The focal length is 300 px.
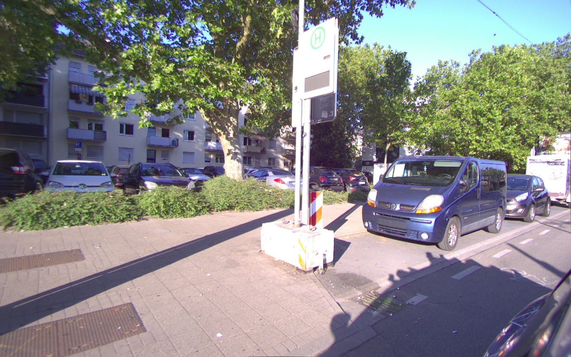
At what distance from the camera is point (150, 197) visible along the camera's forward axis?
755 cm

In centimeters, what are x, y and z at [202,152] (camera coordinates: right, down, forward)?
(-1083, -296, 4012)

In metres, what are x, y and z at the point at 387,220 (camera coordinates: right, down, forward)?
(2.26, 0.93, 6.29)

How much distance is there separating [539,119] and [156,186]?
31.1 metres

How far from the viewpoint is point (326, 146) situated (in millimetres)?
34732

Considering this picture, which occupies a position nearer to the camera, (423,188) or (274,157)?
(423,188)

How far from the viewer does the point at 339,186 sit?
563 inches

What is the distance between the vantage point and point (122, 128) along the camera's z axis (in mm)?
34026

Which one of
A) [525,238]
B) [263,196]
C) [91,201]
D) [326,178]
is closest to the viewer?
[91,201]

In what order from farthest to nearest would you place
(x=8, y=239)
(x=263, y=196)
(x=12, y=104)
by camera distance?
(x=12, y=104) > (x=263, y=196) > (x=8, y=239)

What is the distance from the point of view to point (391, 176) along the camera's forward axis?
7174 mm

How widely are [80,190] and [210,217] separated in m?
3.55

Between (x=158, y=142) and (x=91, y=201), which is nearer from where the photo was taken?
(x=91, y=201)

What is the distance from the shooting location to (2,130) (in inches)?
1049

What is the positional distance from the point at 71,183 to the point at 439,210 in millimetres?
8919

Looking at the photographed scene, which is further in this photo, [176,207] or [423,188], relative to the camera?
[176,207]

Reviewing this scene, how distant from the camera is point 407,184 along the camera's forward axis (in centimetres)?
642

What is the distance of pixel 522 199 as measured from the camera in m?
9.97

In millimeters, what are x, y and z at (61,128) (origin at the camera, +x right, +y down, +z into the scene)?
(-22682, -4642, 30422)

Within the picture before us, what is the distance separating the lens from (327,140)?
3359 cm

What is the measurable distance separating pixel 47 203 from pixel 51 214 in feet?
1.15

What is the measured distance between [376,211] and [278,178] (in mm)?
6591

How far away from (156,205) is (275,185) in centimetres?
483
